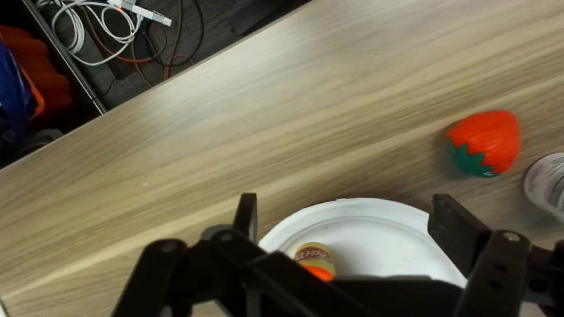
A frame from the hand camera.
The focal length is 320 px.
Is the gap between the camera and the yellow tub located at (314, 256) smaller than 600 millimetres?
yes
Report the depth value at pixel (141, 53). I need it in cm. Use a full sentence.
The range from the camera to pixel (141, 53) is 136.4 centimetres.
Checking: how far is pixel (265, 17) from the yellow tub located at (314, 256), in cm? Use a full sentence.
distance from pixel (265, 17) to the yellow tub located at (314, 256) is roughly 112.3 centimetres
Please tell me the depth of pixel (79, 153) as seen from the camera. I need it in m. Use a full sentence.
Pixel (79, 153) appears at a camera distance of 0.310 metres.
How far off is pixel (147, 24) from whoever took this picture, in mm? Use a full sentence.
Relative to the camera, pixel (147, 24) sits at a depth of 1330 millimetres.
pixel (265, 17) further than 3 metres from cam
no
